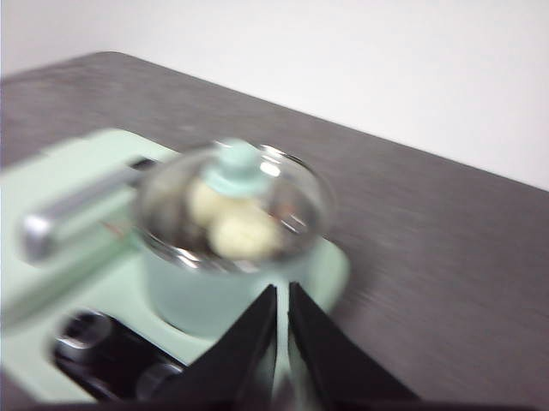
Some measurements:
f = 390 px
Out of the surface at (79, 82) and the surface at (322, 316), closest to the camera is the surface at (322, 316).
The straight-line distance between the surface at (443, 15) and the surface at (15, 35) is 46.7 in.
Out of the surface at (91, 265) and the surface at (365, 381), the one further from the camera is the surface at (91, 265).
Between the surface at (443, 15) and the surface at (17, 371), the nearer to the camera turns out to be the surface at (17, 371).
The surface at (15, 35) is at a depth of 44.7 in.
